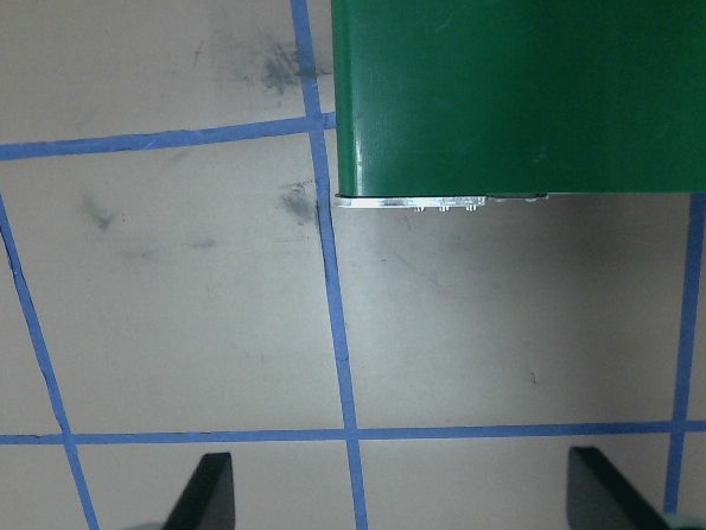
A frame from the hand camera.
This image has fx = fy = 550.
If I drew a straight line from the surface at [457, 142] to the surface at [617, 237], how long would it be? about 150 millimeters
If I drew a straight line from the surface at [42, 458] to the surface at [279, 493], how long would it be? about 209 millimeters
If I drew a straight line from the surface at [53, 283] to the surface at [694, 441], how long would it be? about 493 millimeters
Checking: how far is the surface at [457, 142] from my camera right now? about 285 millimeters
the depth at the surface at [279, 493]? about 456 millimeters
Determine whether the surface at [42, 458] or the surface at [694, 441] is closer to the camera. the surface at [694, 441]
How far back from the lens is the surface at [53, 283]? about 419 millimeters
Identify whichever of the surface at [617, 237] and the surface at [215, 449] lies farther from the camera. the surface at [215, 449]
